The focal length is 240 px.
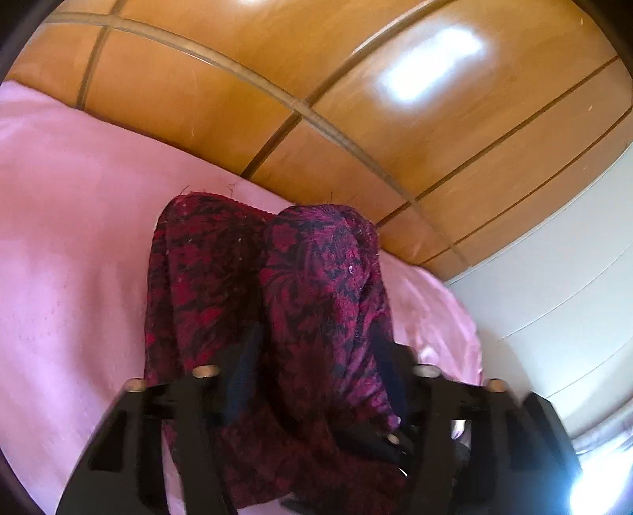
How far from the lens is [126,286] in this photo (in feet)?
0.580

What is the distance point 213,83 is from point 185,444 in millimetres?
426

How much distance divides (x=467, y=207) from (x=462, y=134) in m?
0.303

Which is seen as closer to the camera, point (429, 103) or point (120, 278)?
point (120, 278)

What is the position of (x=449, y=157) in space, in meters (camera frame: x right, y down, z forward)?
(0.322, -0.258, 0.492)

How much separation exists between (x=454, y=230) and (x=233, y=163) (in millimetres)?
737

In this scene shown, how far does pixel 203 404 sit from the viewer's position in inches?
2.42

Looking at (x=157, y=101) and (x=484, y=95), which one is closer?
(x=157, y=101)

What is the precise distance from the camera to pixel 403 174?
522 mm

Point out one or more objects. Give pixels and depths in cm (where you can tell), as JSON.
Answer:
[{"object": "pink bedspread", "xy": [71, 238]}, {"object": "glossy wooden wardrobe", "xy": [356, 99], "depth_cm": 35.4}]

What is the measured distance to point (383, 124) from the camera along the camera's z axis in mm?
406

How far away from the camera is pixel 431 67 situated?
29.8 cm

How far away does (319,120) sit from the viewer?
1.253 ft

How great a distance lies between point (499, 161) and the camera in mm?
507

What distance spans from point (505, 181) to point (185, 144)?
87.8 centimetres

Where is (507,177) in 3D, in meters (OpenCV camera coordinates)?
(0.607, -0.273, 0.569)

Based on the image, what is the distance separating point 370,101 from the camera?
35.9cm

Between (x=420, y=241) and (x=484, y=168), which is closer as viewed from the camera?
(x=484, y=168)
